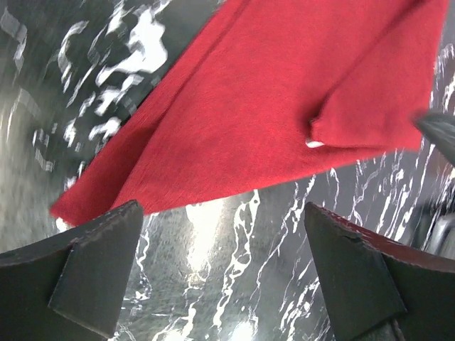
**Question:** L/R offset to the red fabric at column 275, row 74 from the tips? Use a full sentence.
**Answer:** For the fingers to line up with the red fabric at column 275, row 74, the hand should shift 44 mm right.

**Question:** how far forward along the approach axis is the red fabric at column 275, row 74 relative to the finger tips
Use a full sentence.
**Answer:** The axial distance from the jaws to the red fabric at column 275, row 74 is 153 mm.

